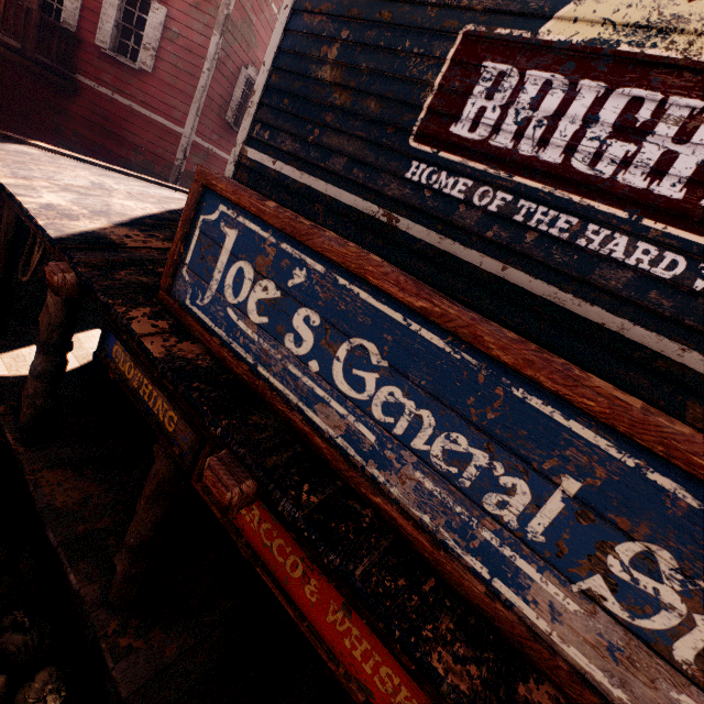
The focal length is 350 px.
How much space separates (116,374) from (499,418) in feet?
8.91

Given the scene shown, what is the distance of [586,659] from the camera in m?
1.09

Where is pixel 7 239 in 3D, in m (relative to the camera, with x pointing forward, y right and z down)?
(4.82, -4.72, -1.54)

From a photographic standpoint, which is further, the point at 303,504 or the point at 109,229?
the point at 109,229

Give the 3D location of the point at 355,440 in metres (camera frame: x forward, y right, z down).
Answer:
(1.53, 0.02, 0.39)

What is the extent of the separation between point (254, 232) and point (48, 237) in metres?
1.86

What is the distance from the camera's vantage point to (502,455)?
3.99 ft

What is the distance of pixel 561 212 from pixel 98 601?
16.8ft

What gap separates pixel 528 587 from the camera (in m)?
1.18

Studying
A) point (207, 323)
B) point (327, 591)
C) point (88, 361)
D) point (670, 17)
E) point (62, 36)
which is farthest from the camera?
point (62, 36)

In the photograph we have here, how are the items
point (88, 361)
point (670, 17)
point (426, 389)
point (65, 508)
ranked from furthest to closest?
point (88, 361), point (65, 508), point (670, 17), point (426, 389)

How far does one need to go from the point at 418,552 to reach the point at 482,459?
46cm

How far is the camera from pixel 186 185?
9.72 m

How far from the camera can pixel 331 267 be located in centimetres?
159

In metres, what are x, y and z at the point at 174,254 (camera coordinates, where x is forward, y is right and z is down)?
(2.20, -1.11, -0.61)

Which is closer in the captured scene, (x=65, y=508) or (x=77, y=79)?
(x=65, y=508)

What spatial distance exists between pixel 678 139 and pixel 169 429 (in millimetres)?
4001

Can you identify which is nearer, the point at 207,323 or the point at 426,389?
the point at 426,389

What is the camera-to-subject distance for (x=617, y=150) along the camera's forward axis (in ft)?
8.61

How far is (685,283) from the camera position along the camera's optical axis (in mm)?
2432

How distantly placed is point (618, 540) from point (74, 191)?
16.0ft

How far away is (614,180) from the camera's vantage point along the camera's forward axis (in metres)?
2.64

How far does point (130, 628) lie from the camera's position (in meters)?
3.03
